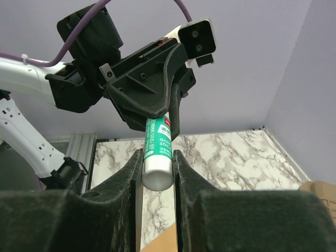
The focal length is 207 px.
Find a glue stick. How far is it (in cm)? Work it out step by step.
Location: (159, 151)
Opposite edges: (143, 153), (171, 152)
Size in pixels = √((171 - 143)² + (153 - 152)²) = 28 px
Actual size ≈ 1.8 cm
Distance = focal length × actual size / size in pixels = 207 × 1.8 / 28 = 13.3 cm
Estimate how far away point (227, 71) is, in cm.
75.6
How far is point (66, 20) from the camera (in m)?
0.251
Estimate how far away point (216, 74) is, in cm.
75.7
